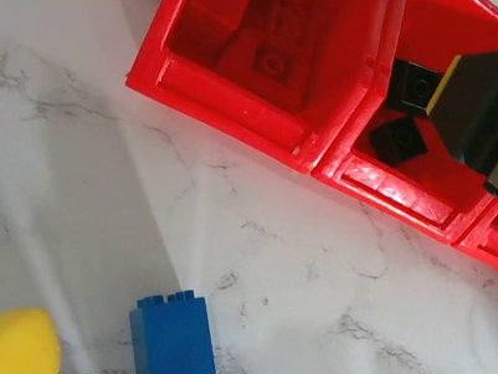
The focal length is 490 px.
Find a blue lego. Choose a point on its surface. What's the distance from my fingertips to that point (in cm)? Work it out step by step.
Where the fingertips would meet: at (301, 337), depth ~ 9.5 cm
Blue lego: at (172, 342), depth ~ 23.1 cm
Forward = object depth - fingertip depth = 23.1 - 9.5 = 13.6 cm
Right of the fingertips ~ -6.0 cm
Down from the fingertips ~ 4.5 cm
Distance = sqrt(forward**2 + right**2 + down**2) = sqrt(13.6**2 + (-6.0)**2 + 4.5**2) = 15.5 cm
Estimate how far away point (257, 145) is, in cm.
29.0
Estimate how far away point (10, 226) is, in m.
0.24
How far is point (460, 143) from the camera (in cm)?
24.1
